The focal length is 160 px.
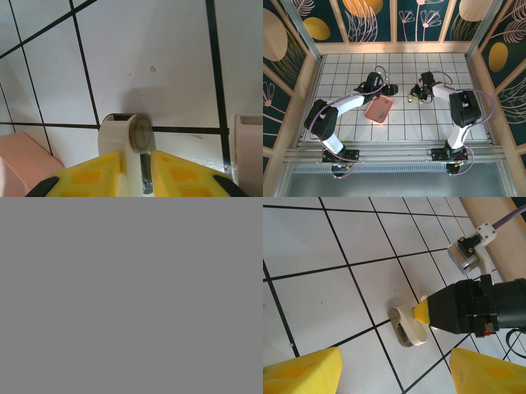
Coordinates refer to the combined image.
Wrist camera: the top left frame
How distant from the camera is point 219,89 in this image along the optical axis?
0.286 feet

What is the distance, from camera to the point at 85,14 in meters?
0.126

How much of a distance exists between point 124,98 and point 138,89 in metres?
0.015

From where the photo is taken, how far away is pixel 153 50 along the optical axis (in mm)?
103

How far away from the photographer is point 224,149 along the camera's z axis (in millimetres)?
93

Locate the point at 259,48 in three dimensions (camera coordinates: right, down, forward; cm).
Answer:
(6.0, -2.4, 7.4)

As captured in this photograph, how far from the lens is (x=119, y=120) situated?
107mm

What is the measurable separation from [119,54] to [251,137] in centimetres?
9.1

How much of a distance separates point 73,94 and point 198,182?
133 millimetres

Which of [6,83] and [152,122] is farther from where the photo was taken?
[6,83]

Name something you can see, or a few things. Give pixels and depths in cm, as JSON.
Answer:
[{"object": "table", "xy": [143, 49], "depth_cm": 10.6}, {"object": "stapler", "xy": [126, 137], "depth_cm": 9.4}]

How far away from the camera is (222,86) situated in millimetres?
86

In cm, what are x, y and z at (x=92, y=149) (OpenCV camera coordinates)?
(-3.9, 5.0, 16.1)

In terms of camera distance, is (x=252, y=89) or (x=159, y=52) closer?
(x=252, y=89)

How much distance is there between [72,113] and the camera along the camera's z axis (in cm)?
16.5

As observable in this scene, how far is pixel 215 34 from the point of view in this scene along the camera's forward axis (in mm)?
83

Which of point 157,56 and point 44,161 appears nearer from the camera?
point 157,56

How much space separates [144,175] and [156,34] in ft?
0.312
